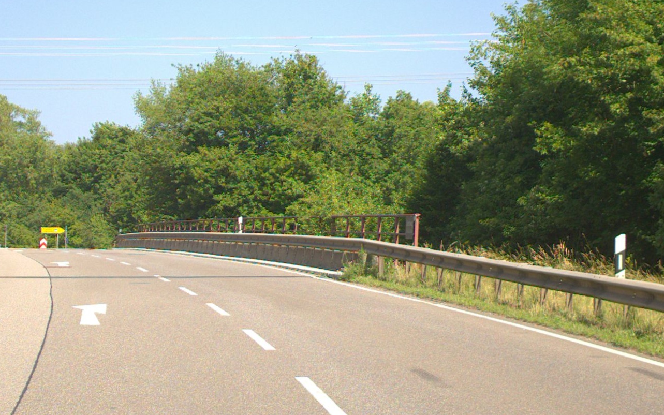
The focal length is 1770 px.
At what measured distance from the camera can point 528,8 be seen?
41.2 meters

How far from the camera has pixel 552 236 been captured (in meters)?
37.7

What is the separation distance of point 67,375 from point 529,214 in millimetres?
24004

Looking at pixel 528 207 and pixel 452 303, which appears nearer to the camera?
pixel 452 303

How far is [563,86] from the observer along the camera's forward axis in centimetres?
3711

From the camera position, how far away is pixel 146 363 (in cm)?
1629

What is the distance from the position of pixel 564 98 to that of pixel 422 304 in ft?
37.3

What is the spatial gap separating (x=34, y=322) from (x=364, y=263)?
15.6m

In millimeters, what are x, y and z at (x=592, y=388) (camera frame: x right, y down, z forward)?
(2162, 1490, 14770)

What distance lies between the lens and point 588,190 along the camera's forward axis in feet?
121

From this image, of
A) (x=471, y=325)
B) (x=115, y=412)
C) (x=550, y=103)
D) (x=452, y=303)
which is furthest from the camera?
(x=550, y=103)

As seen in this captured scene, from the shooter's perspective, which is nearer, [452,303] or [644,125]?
[452,303]

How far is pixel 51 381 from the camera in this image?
14.6 metres

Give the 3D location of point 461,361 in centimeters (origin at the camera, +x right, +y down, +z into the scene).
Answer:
(123, 146, 1691)

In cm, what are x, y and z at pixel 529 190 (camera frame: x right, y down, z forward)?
(423, -37, 3816)

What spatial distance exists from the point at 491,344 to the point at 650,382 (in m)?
4.08

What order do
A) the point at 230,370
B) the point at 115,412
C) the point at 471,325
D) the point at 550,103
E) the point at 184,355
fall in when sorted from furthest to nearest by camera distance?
1. the point at 550,103
2. the point at 471,325
3. the point at 184,355
4. the point at 230,370
5. the point at 115,412

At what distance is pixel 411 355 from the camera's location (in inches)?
693

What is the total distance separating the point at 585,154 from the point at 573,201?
3.38 feet

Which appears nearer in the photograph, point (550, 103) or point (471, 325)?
point (471, 325)

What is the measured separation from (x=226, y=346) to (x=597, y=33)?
19429 millimetres

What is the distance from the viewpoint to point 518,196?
38.6 metres

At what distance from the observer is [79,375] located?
15348 mm
